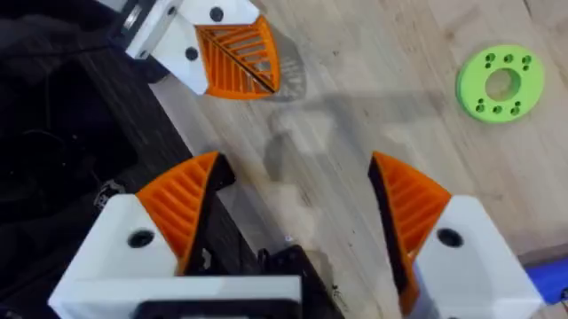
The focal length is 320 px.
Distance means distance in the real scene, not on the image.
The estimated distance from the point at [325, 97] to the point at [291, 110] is 47 mm.
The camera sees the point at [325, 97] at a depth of 417 mm.
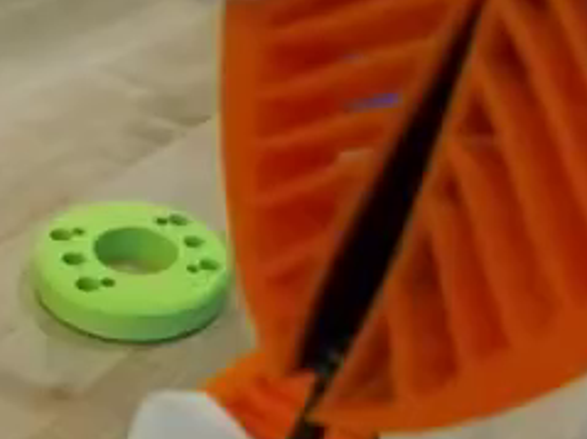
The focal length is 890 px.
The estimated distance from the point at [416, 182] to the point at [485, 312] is 24 mm.
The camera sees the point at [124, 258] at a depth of 436 mm.
